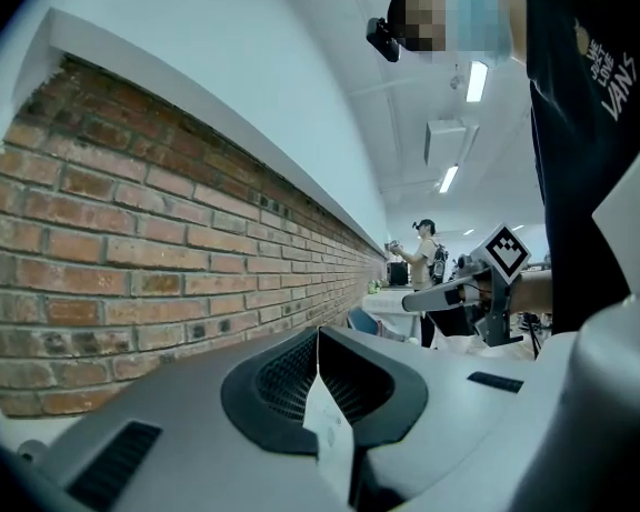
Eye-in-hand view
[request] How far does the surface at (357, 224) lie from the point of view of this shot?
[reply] 1.29 m.
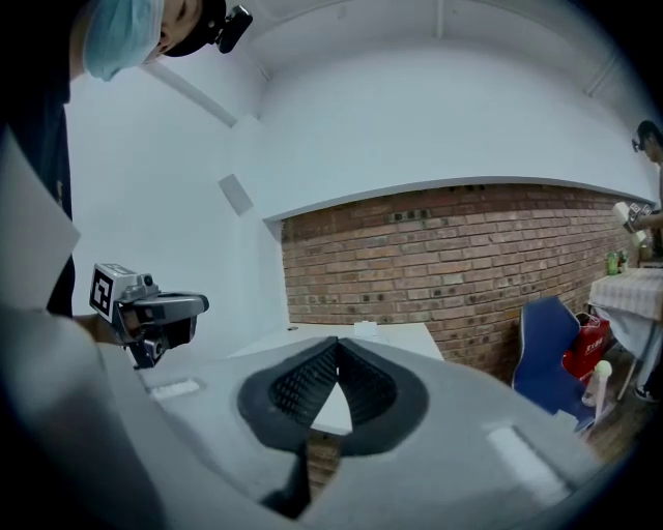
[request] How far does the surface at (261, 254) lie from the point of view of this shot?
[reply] 0.87 m.
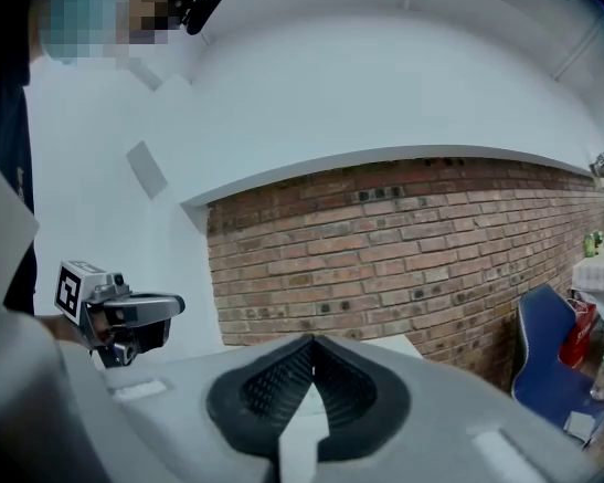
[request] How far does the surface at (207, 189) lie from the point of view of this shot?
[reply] 0.62 m.
